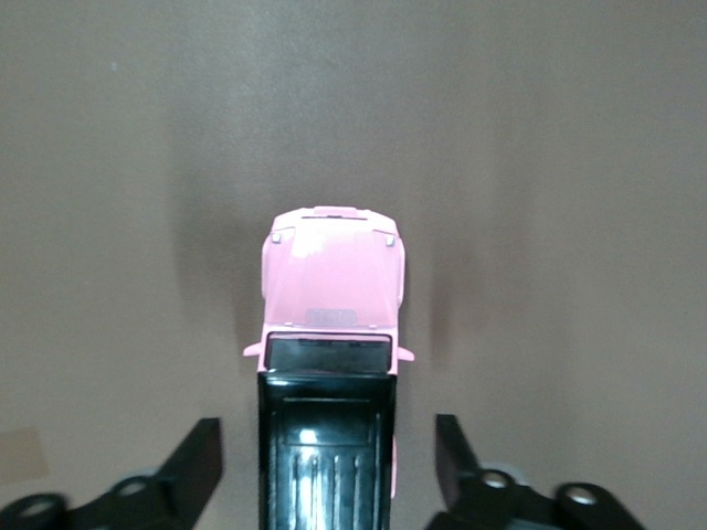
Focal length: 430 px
1. Quick one: depth of the pink jeep toy? (in m) Tell me briefly.
About 0.140 metres.
2. Say the depth of pixel column 235, row 392. (in m) Tell me briefly.
Roughly 0.178 metres from the viewpoint.
